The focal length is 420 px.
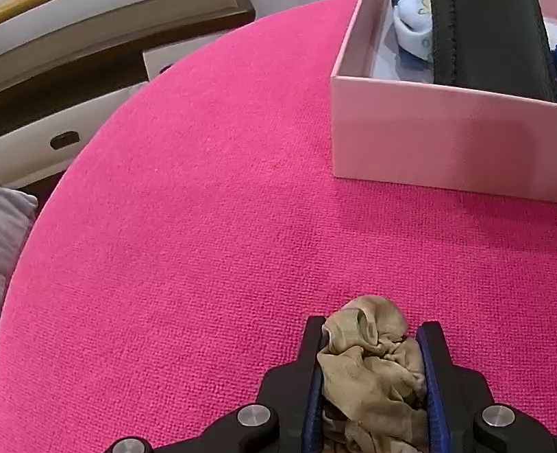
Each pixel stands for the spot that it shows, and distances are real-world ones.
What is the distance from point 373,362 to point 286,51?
0.704ft

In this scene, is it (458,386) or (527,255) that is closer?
(458,386)

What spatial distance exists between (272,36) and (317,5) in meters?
0.06

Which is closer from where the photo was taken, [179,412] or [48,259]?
[179,412]

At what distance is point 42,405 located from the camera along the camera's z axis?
131mm

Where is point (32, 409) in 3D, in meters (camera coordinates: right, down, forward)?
(-0.095, 0.065, 0.130)

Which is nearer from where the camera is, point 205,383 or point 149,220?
point 205,383

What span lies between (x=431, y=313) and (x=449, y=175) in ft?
0.18

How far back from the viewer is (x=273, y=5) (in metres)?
1.35

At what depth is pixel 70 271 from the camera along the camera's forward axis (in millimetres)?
167

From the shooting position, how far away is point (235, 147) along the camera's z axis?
7.90 inches

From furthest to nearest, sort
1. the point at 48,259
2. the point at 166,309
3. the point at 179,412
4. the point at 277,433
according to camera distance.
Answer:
the point at 48,259
the point at 166,309
the point at 179,412
the point at 277,433

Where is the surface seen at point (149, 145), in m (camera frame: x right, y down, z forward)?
(-0.067, -0.040, 0.212)

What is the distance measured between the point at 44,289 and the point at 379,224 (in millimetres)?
142

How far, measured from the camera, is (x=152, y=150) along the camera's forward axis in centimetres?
20.9

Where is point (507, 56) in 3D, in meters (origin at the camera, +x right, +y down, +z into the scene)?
(0.096, -0.075, 0.157)

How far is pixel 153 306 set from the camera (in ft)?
0.50

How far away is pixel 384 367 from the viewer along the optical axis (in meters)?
0.10

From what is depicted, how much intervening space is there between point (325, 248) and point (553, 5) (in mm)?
300

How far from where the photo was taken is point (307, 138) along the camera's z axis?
198mm

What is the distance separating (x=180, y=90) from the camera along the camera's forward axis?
0.24m

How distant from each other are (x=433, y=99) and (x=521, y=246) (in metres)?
0.07

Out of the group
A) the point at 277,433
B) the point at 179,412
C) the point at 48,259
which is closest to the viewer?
the point at 277,433
